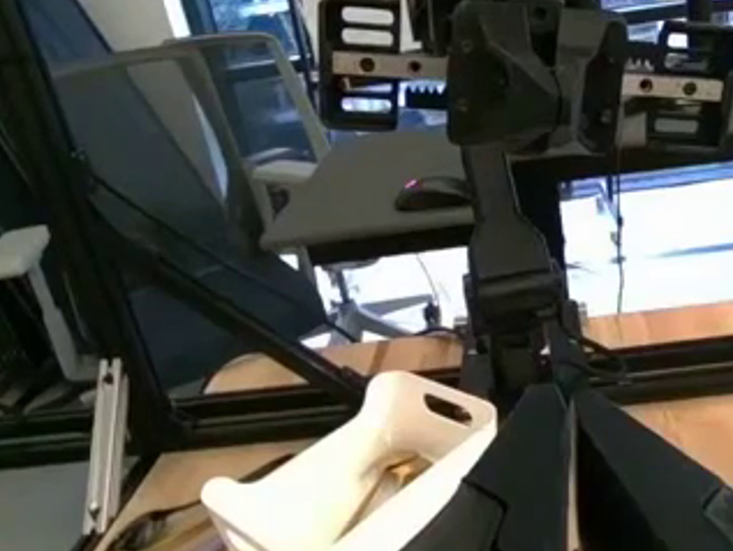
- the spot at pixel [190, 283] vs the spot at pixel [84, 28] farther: The spot at pixel [84, 28]
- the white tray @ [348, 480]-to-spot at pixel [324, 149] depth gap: 5.2 feet
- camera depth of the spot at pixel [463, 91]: 1.0 feet
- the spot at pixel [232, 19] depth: 11.7 feet
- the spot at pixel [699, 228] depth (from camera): 10.1 feet
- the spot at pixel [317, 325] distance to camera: 6.1 feet
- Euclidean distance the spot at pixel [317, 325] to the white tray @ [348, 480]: 4.1 feet
